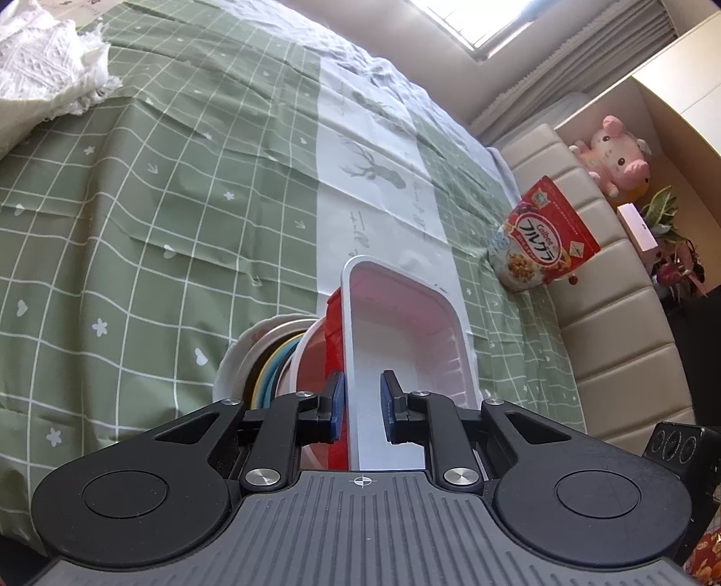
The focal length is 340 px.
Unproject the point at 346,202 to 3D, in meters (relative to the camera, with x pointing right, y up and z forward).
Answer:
(-0.023, 0.144, 0.497)

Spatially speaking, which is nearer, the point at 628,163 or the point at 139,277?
the point at 139,277

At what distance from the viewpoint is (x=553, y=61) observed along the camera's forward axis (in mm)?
1467

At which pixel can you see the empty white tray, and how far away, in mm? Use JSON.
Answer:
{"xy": [406, 334], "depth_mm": 242}

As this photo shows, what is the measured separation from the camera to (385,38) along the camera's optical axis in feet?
5.225

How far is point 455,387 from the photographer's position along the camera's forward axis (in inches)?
8.82

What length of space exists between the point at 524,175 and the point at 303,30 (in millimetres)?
1020

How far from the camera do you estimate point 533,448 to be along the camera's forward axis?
0.065 meters

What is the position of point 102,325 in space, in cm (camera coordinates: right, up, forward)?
(-20.1, -2.2, 20.4)

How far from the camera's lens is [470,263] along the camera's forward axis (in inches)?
26.10

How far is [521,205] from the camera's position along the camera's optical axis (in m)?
0.723

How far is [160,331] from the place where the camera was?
0.253 m

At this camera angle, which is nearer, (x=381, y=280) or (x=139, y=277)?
(x=381, y=280)

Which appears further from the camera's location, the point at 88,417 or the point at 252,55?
the point at 252,55

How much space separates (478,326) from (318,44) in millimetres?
901

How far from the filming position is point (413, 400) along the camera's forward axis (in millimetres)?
106

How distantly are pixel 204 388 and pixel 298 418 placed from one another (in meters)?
0.203

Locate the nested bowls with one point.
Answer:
(289,361)

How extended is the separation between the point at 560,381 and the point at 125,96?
3.364 ft
